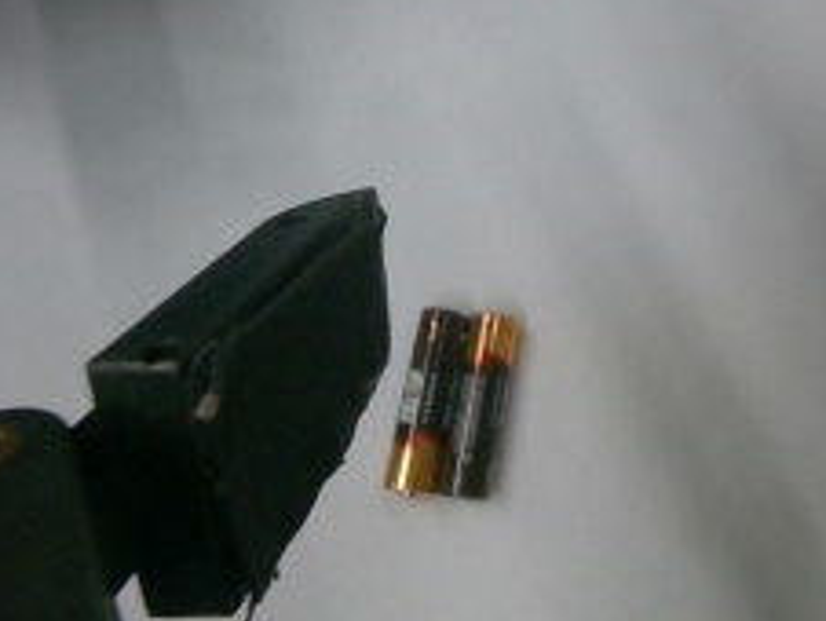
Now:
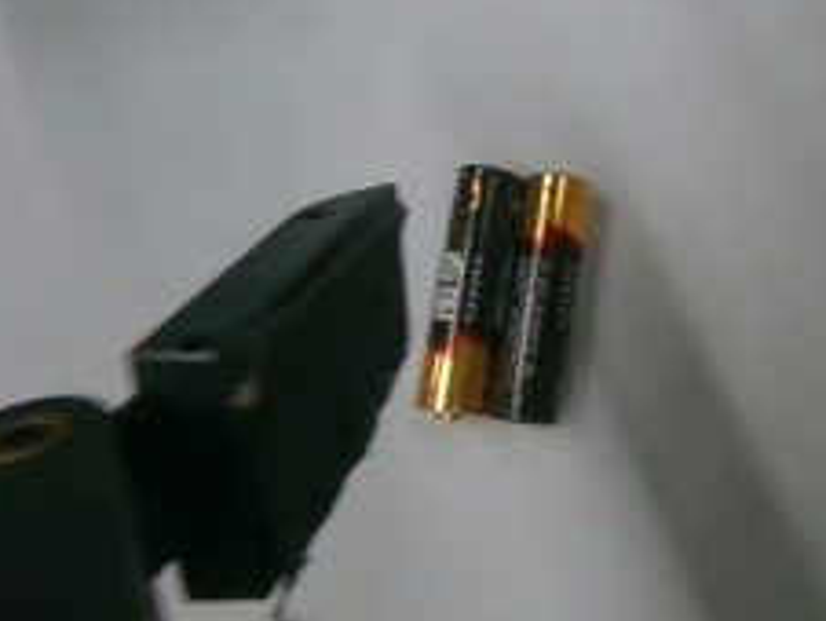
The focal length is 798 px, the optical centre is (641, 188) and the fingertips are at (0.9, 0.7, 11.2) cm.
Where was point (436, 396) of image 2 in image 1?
[398, 479]
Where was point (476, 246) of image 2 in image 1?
[432, 366]
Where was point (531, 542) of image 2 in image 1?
[467, 593]
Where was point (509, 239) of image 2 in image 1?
[457, 362]
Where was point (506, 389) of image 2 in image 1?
[450, 472]
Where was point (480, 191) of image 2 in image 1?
[436, 327]
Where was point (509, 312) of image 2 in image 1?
[454, 416]
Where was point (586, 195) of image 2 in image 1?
[513, 329]
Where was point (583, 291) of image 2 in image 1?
[510, 400]
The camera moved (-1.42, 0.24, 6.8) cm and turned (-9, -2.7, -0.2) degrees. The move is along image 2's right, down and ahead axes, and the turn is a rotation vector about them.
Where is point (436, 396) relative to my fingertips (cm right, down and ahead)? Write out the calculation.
Same point in image 1: (398, 479)
Lens distortion: small
Without the rotation = (398, 479) rotated by (9, 2.7, 0.2) degrees = (447, 340)
Disparity in y = 340 - 396 = -56 px
Pixels from centre = 340 - 188 = 152 px
Depth = (focal length * move down - pixels from centre * move ahead) / disparity = (798 * 0.24 - 152 * 6.8) / (-56) = (191.52 - 1033.6) / (-56) = -842.08 / (-56) = 15.0 cm
Right of the camera = (x - centre x) * depth / focal length = (436 - 641) * 15.0 / 798 = -3.9 cm
Down from the camera = (y - centre y) * depth / focal length = (396 - 188) * 15.0 / 798 = 3.9 cm
From the fingertips = (right, down, depth) - fingertips = (-3.9, 3.9, 15.0) - (0.9, 0.7, 11.2) = (-4.8, 3.2, 3.8) cm
Would closing now pinch that exact spot? no
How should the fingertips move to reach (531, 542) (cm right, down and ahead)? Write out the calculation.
Same point in image 1: (467, 593)
Lens distortion: small
Without the rotation = (467, 593) rotated by (9, 2.7, 0.2) degrees = (515, 443)
Disparity in y = 443 - 542 = -99 px
Pixels from centre = 443 - 188 = 255 px
Depth = (focal length * move down - pixels from centre * move ahead) / disparity = (798 * 0.24 - 255 * 6.8) / (-99) = (191.52 - 1734) / (-99) = -1542.48 / (-99) = 15.6 cm
Right of the camera = (x - centre x) * depth / focal length = (531 - 641) * 15.6 / 798 = -2.2 cm
Down from the camera = (y - centre y) * depth / focal length = (542 - 188) * 15.6 / 798 = 6.9 cm
From the fingertips = (right, down, depth) - fingertips = (-2.2, 6.9, 15.6) - (0.9, 0.7, 11.2) = (-3.1, 6.2, 4.4) cm
Would closing now pinch that exact spot? no
